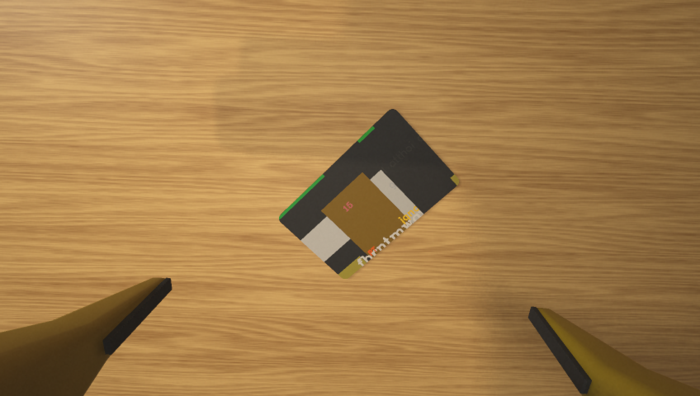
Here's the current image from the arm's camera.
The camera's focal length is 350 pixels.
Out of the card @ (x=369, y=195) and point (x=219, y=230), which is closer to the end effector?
card @ (x=369, y=195)

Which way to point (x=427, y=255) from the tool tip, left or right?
right

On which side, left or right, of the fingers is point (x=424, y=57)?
right

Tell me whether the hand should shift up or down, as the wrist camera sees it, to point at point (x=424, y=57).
up

